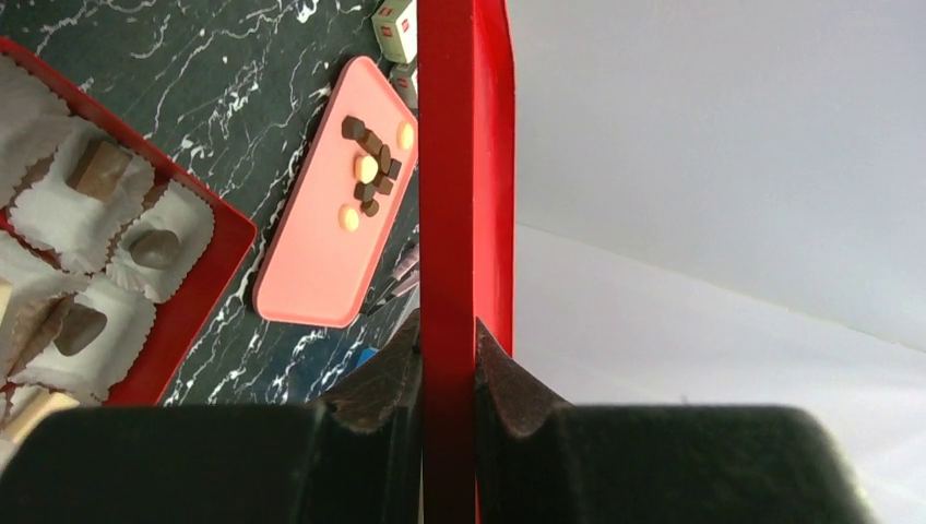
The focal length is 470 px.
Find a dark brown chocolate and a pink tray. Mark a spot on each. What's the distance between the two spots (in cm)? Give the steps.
Dark brown chocolate: at (94, 179), depth ≈ 29.5 cm
Pink tray: at (319, 266), depth ≈ 57.7 cm
Offset in the image plane ≈ 8.3 cm
Depth offset = 57.7 − 29.5 = 28.2 cm
Distance = √(offset in the image plane² + depth offset²) = √(8.3² + 28.2²) = 29.4 cm
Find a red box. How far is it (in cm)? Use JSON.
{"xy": [185, 311], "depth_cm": 36.4}
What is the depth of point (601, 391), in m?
0.832
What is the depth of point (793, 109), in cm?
53.0
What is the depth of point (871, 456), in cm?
72.3
